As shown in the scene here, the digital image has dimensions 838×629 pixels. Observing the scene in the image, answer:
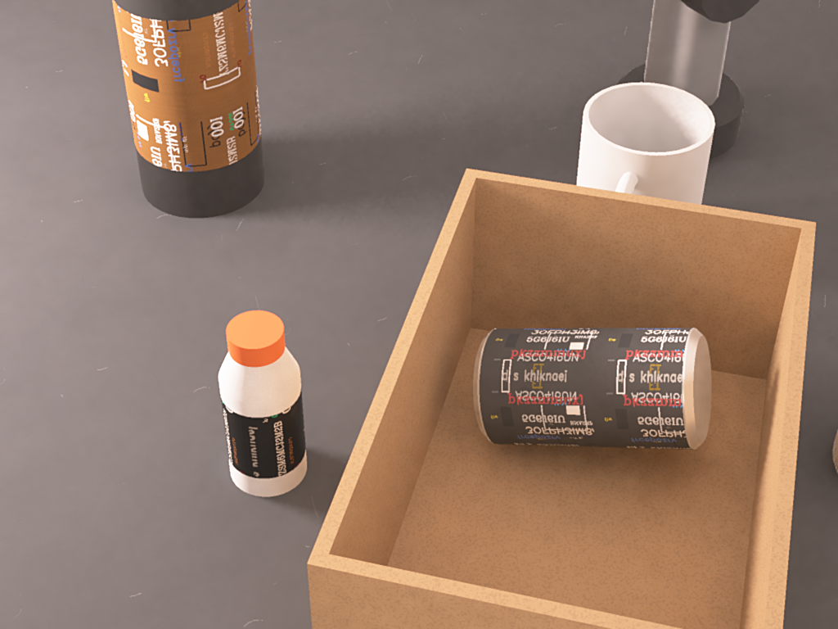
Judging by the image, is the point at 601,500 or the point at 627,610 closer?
the point at 627,610

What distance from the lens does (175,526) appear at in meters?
0.776

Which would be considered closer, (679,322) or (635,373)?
(635,373)

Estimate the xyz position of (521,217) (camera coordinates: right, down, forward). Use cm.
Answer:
(6.0, -5.7, 82.7)

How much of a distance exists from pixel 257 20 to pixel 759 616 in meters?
0.742

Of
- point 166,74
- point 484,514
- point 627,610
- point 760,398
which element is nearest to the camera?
point 627,610

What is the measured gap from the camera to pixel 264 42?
1160 mm

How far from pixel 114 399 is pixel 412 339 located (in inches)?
9.03

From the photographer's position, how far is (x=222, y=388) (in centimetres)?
75.1

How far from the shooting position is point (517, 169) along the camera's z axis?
1.027 m

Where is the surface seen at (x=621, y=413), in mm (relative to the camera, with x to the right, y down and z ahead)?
(108, 53, 752)

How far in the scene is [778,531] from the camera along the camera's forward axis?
2.035 feet

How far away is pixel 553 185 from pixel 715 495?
0.198m

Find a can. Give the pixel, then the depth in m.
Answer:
(594, 387), 0.755 m

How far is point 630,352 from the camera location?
75.5cm

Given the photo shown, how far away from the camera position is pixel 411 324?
721mm

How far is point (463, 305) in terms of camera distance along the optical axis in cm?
85.2

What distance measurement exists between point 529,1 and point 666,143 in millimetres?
316
